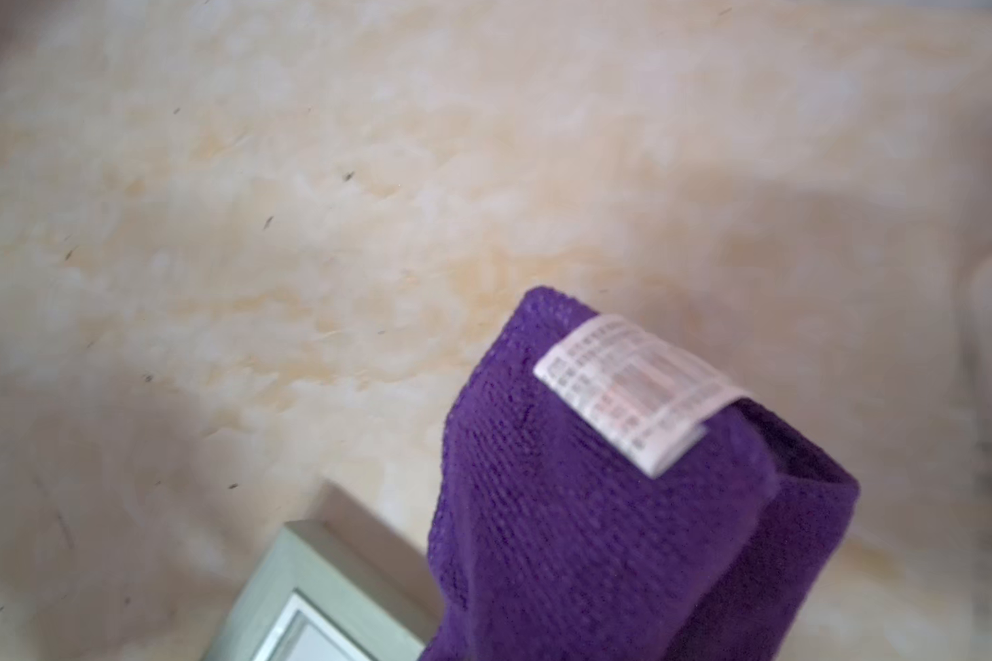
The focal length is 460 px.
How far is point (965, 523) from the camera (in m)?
0.162
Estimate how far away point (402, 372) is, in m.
0.214
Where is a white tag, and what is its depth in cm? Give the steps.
Location: (639, 387)
Edges: (597, 430), (672, 345)
Apparent size = sqrt((672 - 597)^2 + (430 - 345)^2) = 113 px
Real size ≈ 1.8 cm
Depth = focal length * real size / apparent size = 460 * 1.8 / 113 = 7.3 cm
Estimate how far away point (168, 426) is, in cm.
23.1
